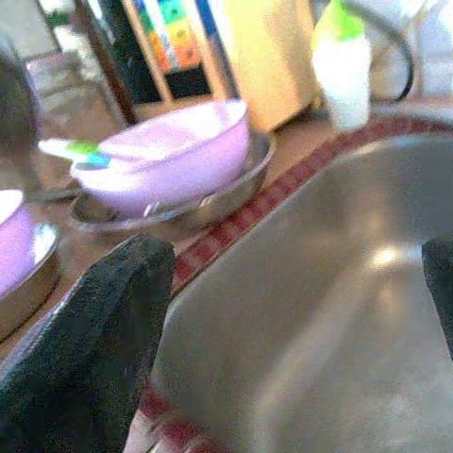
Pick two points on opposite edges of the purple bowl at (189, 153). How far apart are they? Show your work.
True size ≈ 12.6 cm
Endpoints: (83, 186), (248, 135)
Size in pixels = √((248 − 83)² + (186 − 135)²) = 173 px
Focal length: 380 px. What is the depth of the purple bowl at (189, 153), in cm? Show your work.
Depth = focal length × true size ÷ size in pixels = 380 × 12.6 ÷ 173 = 27.7 cm
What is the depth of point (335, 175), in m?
0.357
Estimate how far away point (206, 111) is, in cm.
34.7
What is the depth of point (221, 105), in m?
0.336
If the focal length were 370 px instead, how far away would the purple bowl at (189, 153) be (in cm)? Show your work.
Depth = focal length × true size ÷ size in pixels = 370 × 12.6 ÷ 173 = 26.9 cm
